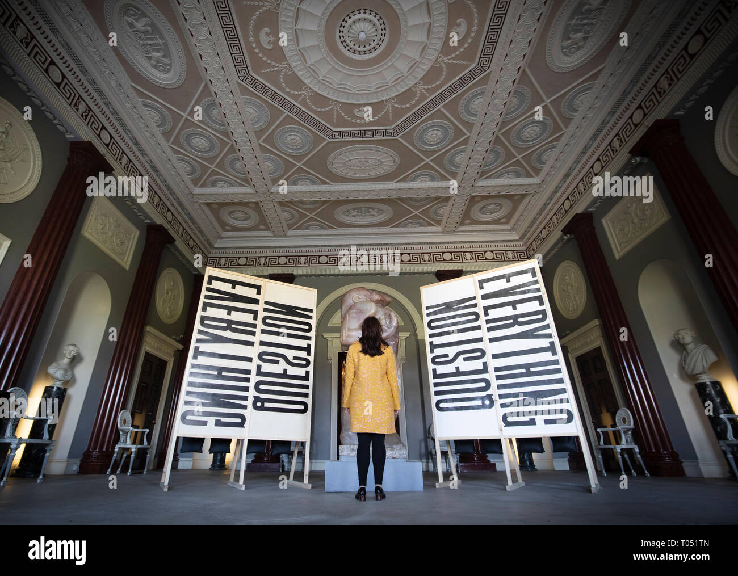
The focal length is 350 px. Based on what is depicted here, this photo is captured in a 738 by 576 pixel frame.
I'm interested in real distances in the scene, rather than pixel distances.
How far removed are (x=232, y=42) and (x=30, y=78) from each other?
8.09 ft

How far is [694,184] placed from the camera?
425 centimetres

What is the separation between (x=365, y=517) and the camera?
1729 mm

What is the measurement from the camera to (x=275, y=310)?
150 inches

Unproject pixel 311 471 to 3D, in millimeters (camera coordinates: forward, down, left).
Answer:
(7098, 3739, 1163)

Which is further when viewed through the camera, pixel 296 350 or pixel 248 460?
pixel 248 460

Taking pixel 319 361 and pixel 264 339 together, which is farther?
pixel 319 361

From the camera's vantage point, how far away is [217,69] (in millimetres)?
5137

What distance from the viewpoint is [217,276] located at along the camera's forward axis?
142 inches

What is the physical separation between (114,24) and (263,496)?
5963 mm

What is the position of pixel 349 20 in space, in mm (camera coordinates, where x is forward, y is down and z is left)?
(4812, -3696, 271)

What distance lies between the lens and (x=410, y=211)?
838 centimetres

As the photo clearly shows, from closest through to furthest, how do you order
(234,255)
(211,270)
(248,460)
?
1. (211,270)
2. (248,460)
3. (234,255)

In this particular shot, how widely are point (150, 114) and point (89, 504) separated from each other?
19.3ft

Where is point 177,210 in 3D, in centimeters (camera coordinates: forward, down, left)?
(759, -170, 416)

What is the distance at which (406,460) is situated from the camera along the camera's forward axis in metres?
3.18

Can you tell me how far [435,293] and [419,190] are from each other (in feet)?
14.2

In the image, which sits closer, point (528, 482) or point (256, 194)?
point (528, 482)

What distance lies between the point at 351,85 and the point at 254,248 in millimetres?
5052

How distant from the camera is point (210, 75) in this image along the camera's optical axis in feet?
17.1

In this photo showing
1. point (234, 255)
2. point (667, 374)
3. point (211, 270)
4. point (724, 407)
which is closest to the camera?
point (211, 270)

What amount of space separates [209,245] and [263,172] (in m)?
3.06

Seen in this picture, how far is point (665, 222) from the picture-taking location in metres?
4.95
